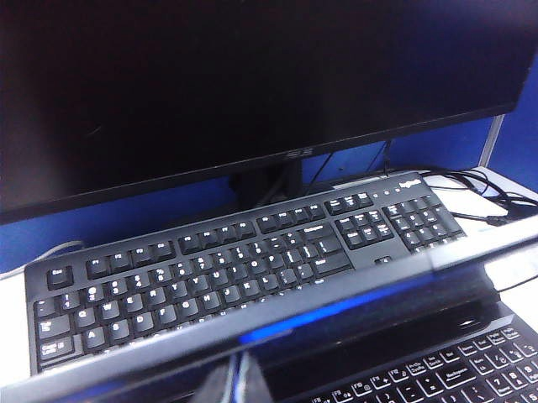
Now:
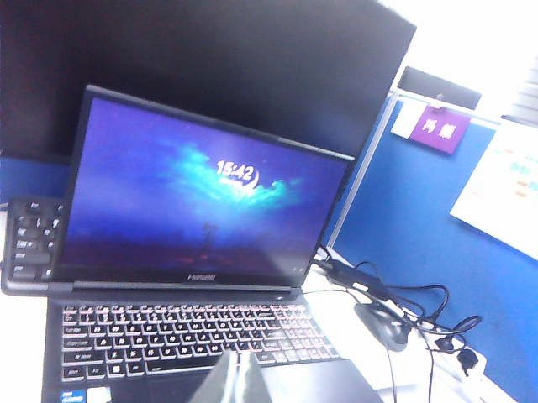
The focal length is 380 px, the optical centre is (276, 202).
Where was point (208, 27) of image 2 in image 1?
out of view
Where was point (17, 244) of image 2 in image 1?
[41, 350]
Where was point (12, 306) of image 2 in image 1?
out of view
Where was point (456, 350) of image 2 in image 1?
out of view
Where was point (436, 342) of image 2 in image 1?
out of view
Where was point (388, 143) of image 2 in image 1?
out of view
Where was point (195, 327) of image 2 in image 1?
out of view
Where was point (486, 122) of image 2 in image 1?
out of view
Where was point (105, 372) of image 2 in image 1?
out of view
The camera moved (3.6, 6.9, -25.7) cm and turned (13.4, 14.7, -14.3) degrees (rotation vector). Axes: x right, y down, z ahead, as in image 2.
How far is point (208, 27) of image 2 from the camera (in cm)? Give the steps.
Same point in image 1: out of view, so can't triangulate
Depth ≈ 50.3 cm
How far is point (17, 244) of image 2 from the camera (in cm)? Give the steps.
Same point in image 1: (41, 350)
Lens distortion: small
Corrected for the turn = (41, 350) rotated by (-13.4, -14.7, 14.3) degrees = (-231, 415)
Shift in x = -231 − 17 = -248 px
Pixels from centre = -231 − 276 = -507 px
Depth = (focal length × move right − pixels from centre × move ahead) / shift = (380 × 3.6 − (-507) × (-25.7)) / (-248) = (1368 − 13029.9) / (-248) = -11661.9 / (-248) = 47.0 cm
